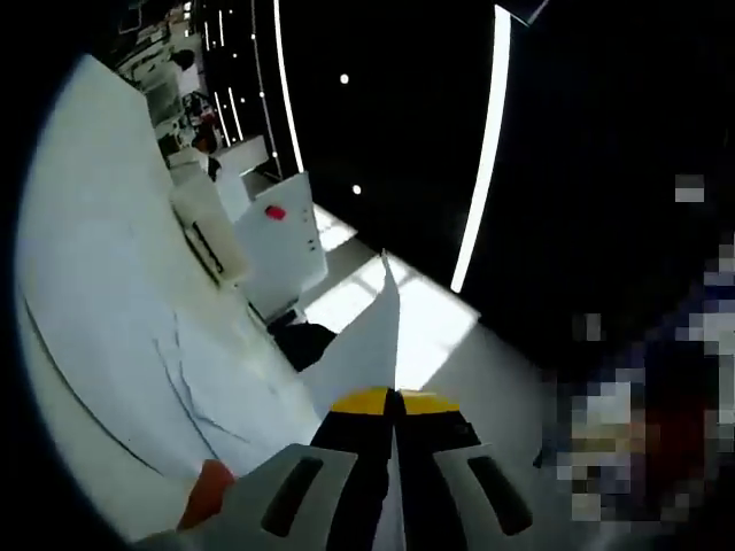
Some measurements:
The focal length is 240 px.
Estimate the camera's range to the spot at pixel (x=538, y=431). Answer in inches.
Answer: 76.5
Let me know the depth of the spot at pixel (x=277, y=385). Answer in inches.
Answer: 20.8
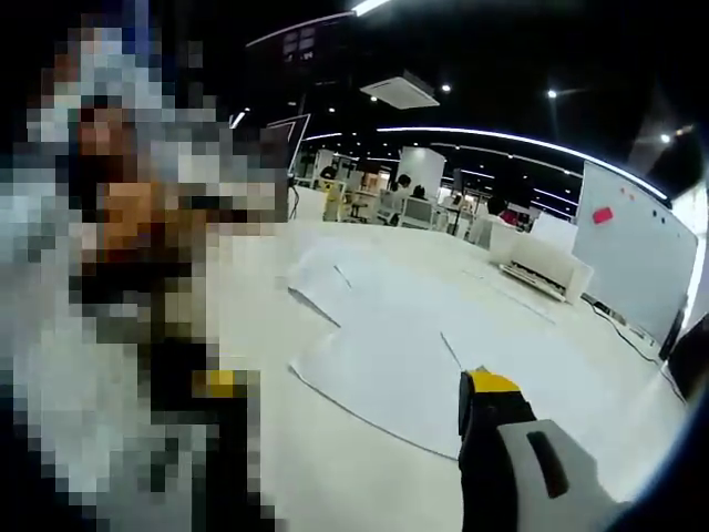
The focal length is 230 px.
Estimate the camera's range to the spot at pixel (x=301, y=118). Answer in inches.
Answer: 29.7
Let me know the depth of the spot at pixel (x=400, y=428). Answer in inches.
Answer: 5.5
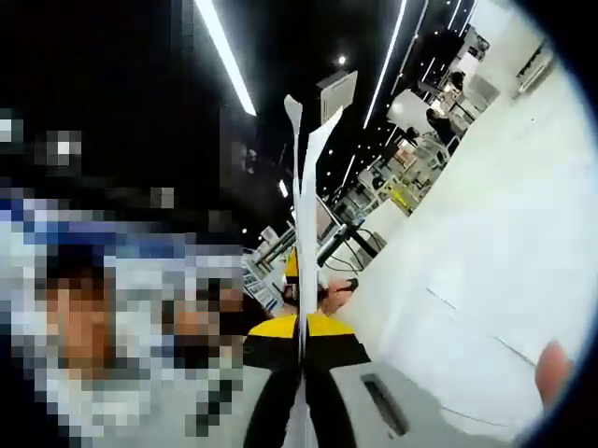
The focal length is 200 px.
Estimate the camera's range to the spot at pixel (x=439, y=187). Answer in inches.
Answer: 20.2
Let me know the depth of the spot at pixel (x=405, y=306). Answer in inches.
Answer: 8.7
